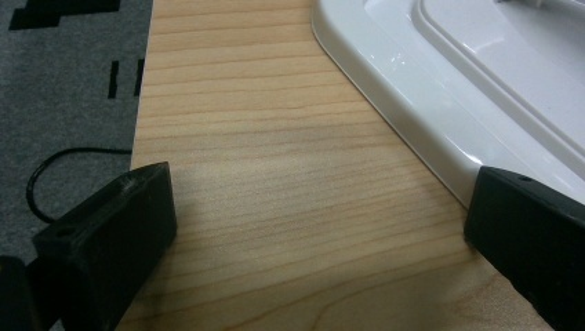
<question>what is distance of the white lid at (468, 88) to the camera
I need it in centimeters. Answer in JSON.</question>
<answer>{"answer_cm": 11.8}</answer>
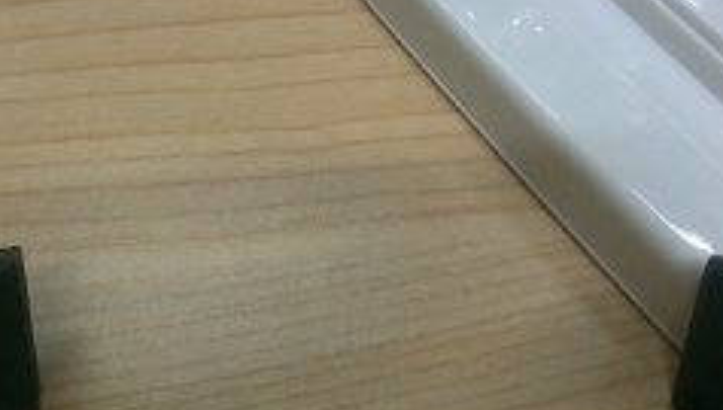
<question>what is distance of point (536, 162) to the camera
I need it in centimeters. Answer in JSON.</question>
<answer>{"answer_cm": 11.4}</answer>
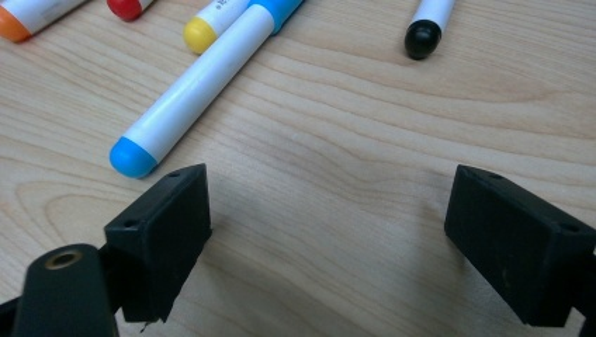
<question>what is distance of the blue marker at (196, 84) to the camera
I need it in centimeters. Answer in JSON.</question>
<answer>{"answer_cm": 11.7}</answer>
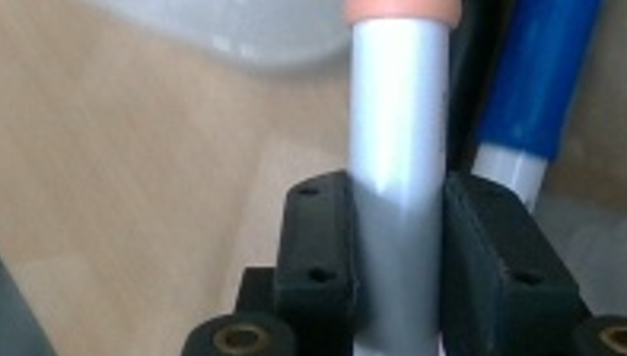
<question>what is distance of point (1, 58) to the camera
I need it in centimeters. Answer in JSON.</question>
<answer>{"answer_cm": 22.0}</answer>
